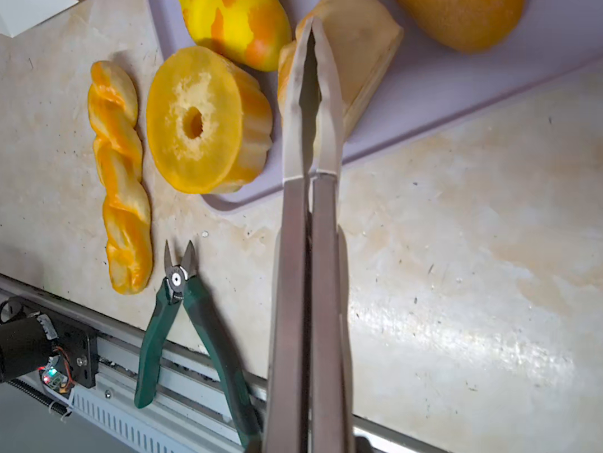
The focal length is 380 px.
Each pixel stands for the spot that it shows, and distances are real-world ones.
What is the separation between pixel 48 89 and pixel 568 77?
0.489 metres

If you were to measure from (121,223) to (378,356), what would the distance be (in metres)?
0.252

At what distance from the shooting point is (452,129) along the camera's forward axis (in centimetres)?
21.9

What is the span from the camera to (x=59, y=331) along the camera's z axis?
0.455 m

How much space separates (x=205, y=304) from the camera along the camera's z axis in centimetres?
32.3

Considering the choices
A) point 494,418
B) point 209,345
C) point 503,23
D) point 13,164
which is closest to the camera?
point 503,23

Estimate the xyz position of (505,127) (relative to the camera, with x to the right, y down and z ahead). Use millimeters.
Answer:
(109, -49, 205)

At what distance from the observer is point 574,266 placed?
0.194m

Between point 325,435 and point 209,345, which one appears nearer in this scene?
point 325,435

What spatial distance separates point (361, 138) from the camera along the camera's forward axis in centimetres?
24.6

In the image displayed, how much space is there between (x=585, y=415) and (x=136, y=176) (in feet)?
1.227

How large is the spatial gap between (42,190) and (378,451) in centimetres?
46.7

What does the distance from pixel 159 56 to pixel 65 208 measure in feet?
0.720

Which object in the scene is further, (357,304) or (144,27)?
(144,27)

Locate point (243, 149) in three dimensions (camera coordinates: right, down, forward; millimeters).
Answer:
(-37, -45, 243)

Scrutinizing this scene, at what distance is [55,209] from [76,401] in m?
0.228

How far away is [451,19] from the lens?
186 mm

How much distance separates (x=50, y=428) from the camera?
0.517 meters

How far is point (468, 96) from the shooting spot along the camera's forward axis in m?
0.212

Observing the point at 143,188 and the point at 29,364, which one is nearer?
the point at 143,188

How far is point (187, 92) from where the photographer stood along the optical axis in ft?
0.841

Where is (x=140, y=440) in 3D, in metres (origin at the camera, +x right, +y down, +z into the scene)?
(-0.179, 0.223, 0.403)

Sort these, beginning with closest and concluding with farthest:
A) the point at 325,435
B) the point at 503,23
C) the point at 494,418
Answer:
the point at 325,435, the point at 503,23, the point at 494,418
